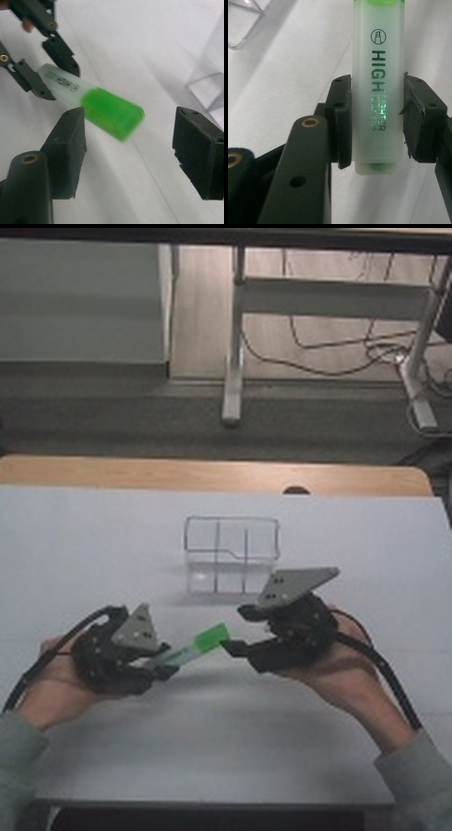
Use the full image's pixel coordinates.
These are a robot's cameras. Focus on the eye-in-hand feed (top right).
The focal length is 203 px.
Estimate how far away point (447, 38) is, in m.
0.165
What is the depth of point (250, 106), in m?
0.163
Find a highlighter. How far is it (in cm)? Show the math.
Pixel: (378, 93)
Edge pixels: (351, 87), (403, 87)
Size in the image = 403 - 351 = 52 px
Physical size ≈ 2.2 cm
Depth = focal length × physical size / size in the image = 203 × 2.2 / 52 = 8.6 cm
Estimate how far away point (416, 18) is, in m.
0.174
